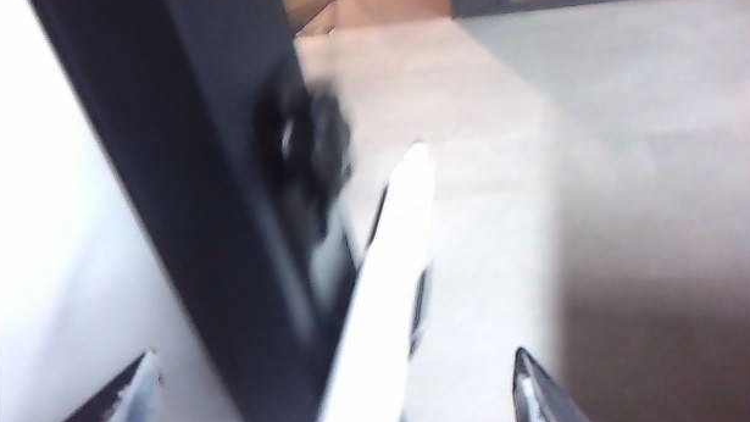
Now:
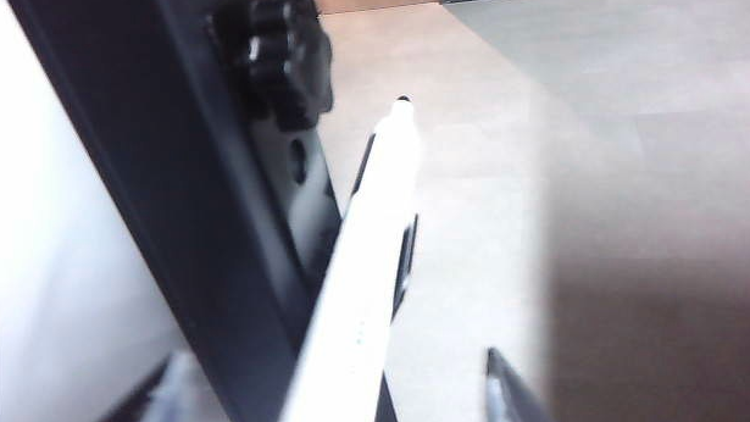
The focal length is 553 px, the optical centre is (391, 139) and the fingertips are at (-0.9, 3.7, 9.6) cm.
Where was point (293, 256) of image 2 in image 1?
[314, 308]
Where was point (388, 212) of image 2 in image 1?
[404, 259]
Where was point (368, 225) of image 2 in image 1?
[385, 274]
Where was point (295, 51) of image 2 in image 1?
[320, 142]
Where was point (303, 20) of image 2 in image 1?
[327, 113]
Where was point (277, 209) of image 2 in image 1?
[301, 266]
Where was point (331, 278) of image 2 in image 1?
[349, 331]
